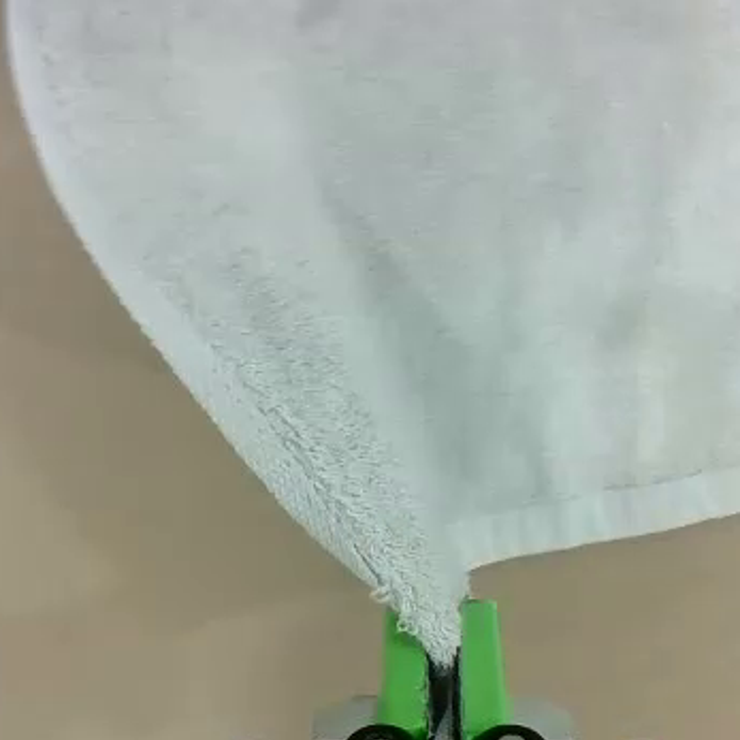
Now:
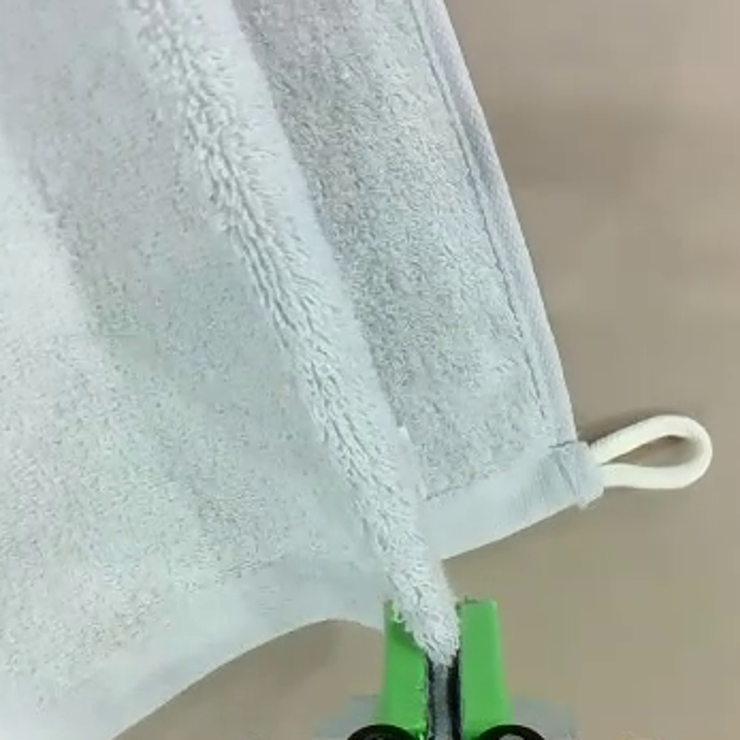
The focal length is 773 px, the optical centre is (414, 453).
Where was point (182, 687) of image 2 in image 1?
[735, 520]
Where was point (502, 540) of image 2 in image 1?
out of view
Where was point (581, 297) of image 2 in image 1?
out of view
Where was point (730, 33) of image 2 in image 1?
out of view
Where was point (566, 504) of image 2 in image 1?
out of view
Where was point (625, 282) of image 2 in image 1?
out of view
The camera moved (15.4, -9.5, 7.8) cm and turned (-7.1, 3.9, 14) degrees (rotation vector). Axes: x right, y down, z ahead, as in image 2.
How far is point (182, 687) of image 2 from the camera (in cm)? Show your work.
In image 1: (735, 520)
Lens distortion: too large to triangulate
Estimated depth: about 18.7 cm
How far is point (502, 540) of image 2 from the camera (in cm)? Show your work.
In image 1: out of view, so can't triangulate
Estimated depth: about 20.1 cm
